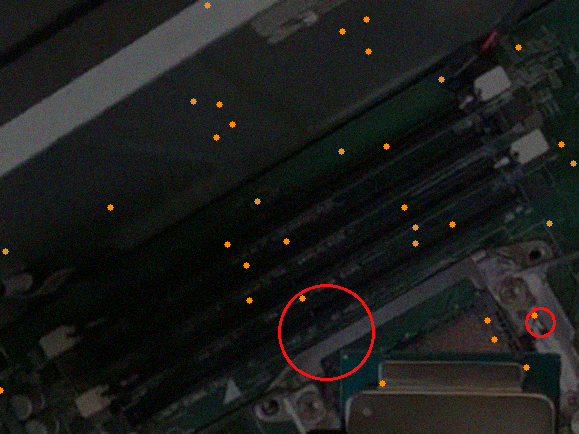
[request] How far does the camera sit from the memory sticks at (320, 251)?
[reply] about 23cm
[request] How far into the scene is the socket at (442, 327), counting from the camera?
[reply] about 22cm
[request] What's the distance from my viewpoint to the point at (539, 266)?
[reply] about 22cm
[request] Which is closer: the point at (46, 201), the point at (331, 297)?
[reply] the point at (46, 201)
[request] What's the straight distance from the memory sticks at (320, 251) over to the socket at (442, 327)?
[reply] about 4cm
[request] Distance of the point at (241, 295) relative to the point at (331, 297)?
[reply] about 3cm
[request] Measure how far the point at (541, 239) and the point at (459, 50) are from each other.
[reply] about 6cm
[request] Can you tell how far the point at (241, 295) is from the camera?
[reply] about 24cm
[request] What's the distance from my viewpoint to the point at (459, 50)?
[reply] about 21cm
